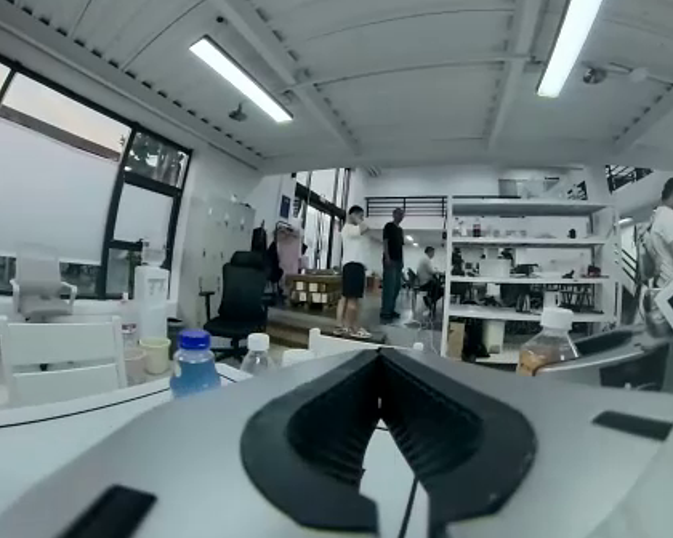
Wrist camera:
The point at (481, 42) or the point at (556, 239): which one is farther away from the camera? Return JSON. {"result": "point at (556, 239)"}
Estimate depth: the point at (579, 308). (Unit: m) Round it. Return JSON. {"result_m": 2.1}
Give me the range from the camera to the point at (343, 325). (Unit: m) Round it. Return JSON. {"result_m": 3.3}
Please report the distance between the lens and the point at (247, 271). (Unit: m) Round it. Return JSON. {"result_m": 2.6}
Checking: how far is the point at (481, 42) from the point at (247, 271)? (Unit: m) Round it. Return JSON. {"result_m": 3.1}
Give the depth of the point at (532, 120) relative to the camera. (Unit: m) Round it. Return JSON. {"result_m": 1.9}
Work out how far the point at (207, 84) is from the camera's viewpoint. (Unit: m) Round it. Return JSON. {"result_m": 2.1}
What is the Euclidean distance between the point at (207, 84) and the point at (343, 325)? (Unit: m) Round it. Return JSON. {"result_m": 3.4}
